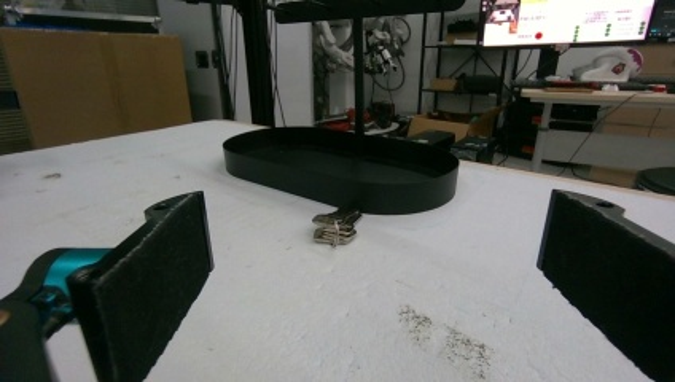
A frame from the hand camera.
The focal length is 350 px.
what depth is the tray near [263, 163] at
roughly 36.8 centimetres
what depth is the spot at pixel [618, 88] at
roughly 122.4 centimetres
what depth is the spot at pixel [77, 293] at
roughly 5.0 centimetres
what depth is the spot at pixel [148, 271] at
roughly 6.3 centimetres
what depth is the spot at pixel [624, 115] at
roughly 146.5 centimetres
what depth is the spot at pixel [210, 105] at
roughly 208.9 centimetres
